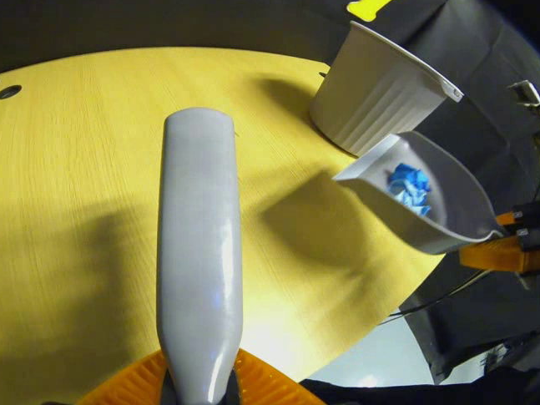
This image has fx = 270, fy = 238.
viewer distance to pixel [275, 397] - 8.1 cm
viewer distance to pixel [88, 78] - 33.3 cm
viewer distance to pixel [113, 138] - 28.5 cm
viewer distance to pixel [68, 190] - 22.3 cm
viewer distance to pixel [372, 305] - 31.3 cm
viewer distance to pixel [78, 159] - 24.9 cm
